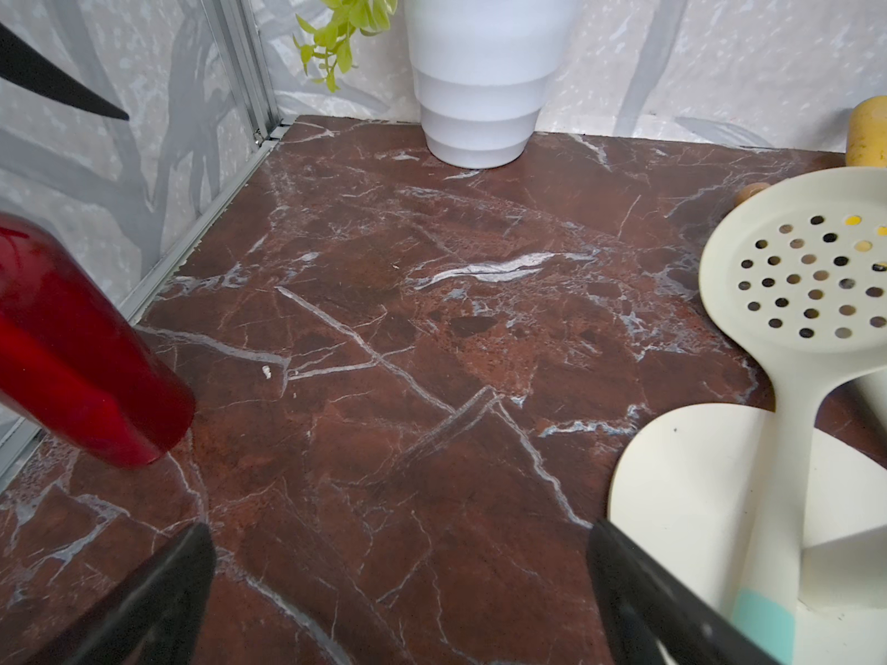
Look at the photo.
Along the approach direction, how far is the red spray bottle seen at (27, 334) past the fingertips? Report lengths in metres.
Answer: Around 0.045m forward.
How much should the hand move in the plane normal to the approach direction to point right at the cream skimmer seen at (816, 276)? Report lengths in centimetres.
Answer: Go 22.4cm to the right and 2.2cm up.
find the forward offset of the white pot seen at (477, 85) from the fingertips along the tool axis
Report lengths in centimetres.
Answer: Approx. 24.4cm.
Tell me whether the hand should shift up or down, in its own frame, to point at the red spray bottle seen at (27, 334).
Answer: Move the gripper up.
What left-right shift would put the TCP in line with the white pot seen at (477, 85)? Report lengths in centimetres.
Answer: Approximately 5.3cm to the right.
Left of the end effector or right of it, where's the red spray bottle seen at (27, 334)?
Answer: Left, as far as I can tell.
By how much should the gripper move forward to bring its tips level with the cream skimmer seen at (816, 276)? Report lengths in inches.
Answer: Approx. 5.1in.
